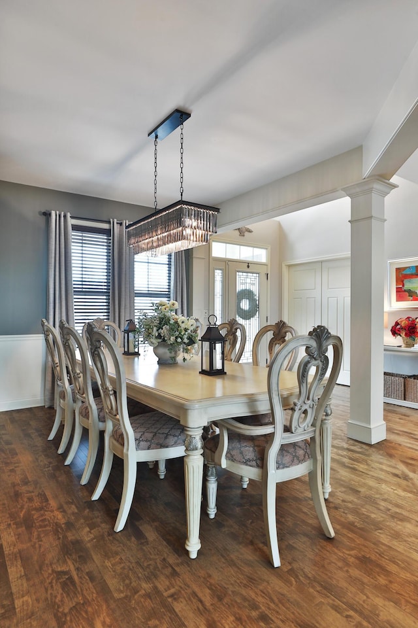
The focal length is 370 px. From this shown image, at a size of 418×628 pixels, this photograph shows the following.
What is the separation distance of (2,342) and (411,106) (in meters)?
4.54

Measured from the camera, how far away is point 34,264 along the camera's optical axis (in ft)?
15.2

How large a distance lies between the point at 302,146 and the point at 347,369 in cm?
364

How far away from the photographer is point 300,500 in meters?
2.36

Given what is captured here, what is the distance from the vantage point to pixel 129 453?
204cm

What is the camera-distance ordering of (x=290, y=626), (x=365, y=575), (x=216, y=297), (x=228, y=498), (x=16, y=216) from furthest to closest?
1. (x=216, y=297)
2. (x=16, y=216)
3. (x=228, y=498)
4. (x=365, y=575)
5. (x=290, y=626)

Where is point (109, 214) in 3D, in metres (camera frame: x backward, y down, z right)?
(-5.15, -1.37, -1.37)

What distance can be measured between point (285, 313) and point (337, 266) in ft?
4.27

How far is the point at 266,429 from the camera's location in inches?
74.4

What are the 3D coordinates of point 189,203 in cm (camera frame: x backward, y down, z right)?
(-296, -88, -16)

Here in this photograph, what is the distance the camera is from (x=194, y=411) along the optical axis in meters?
1.78

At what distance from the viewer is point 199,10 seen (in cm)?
187

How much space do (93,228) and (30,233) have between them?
30.5 inches

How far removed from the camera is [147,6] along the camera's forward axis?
1842 mm

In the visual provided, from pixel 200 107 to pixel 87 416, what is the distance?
2.41 m

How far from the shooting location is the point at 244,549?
6.08ft

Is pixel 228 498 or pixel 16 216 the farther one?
pixel 16 216

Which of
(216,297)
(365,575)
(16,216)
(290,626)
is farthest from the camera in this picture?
(216,297)

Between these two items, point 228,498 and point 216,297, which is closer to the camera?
point 228,498

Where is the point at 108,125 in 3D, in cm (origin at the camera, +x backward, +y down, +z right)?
(-304, -153, -82)

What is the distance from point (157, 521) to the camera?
2100 millimetres

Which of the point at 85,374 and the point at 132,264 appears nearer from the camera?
the point at 85,374

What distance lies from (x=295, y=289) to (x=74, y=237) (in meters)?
3.85
